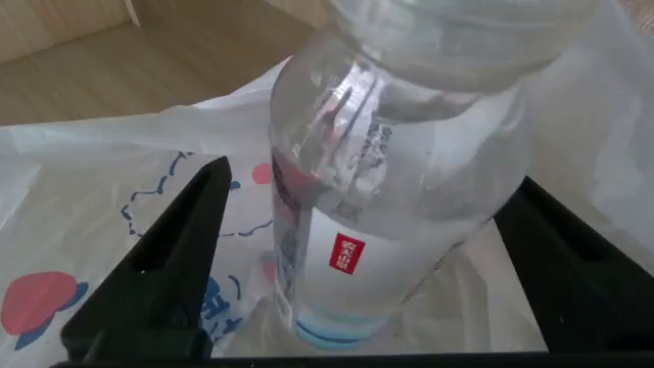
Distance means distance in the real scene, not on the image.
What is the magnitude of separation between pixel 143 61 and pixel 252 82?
9.6 centimetres

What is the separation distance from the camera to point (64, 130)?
8.58 inches

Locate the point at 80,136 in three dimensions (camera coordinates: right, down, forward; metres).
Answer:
(-0.161, -0.028, 0.218)

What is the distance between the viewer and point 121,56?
28.1 cm

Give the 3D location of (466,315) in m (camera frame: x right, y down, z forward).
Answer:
(0.076, 0.074, 0.179)

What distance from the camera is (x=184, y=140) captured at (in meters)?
0.225

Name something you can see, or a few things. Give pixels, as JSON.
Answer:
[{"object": "bottle", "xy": [399, 225]}]

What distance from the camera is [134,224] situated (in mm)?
184

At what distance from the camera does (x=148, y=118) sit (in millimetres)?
236

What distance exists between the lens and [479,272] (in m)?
0.193

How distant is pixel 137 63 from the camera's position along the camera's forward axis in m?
0.276

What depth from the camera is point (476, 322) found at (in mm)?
176

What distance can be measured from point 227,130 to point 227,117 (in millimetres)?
14
